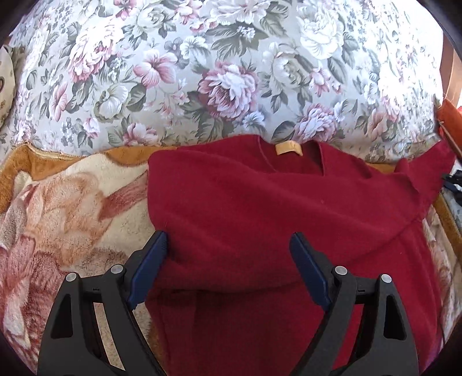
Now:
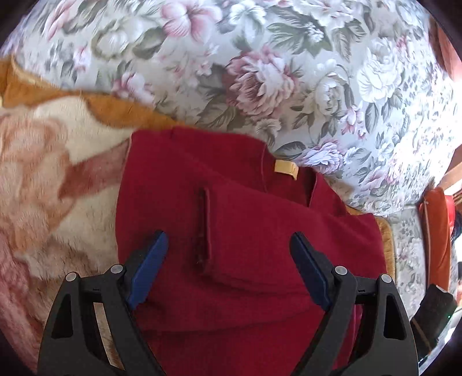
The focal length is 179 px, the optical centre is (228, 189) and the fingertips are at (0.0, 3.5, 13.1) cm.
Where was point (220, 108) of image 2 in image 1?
[209, 123]
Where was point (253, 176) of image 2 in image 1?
[259, 164]
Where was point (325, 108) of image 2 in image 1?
[289, 82]
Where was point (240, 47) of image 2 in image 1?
[200, 72]
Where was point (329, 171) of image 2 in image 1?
[329, 136]
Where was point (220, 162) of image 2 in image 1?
[223, 160]
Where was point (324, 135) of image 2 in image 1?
[304, 105]
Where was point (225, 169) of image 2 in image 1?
[229, 164]
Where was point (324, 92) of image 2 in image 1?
[281, 70]
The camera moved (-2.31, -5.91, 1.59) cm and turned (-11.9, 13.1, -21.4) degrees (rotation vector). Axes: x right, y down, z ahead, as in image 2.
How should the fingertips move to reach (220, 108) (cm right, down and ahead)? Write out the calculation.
Match in image 1: (209, 123)
Lens distortion: small
With the camera's turn undone = (209, 123) rotated by (11.9, -13.1, 21.4) degrees = (200, 63)
Parallax in y = 63 - 108 = -45 px
Pixels from centre = 63 - 189 = -126 px
Depth = (focal length * move down - pixels from centre * move ahead) / parallax = (179 * (-5.91) - (-126) * 1.59) / (-45) = (-1057.89 - (-200.34)) / (-45) = -857.55 / (-45) = 19.1 cm
Right of the camera ≈ -1.0 cm
Down from the camera ≈ -9.4 cm
From the fingertips = (right, down, depth) - fingertips = (-1.0, -9.4, 19.1) - (0.0, 3.5, 13.1) = (-1.0, -12.9, 6.0) cm
Would closing now pinch that exact spot? no
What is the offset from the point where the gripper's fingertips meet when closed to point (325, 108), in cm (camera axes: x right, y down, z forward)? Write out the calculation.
Match in image 1: (289, 82)
Lens distortion: significant, but it mostly cancels in the depth
With the camera's turn undone = (289, 82) rotated by (11.9, -13.1, 21.4) degrees = (295, 62)
Parallax in y = 62 - 108 = -46 px
Pixels from centre = 62 - 189 = -127 px
Depth = (focal length * move down - pixels from centre * move ahead) / parallax = (179 * (-5.91) - (-127) * 1.59) / (-46) = (-1057.89 - (-201.93)) / (-46) = -855.96 / (-46) = 18.6 cm
Right of the camera ≈ 12.2 cm
Down from the camera ≈ -10.3 cm
From the fingertips = (right, down, depth) - fingertips = (12.2, -10.3, 18.6) - (0.0, 3.5, 13.1) = (12.2, -13.8, 5.5) cm
Would closing now pinch that exact spot? no
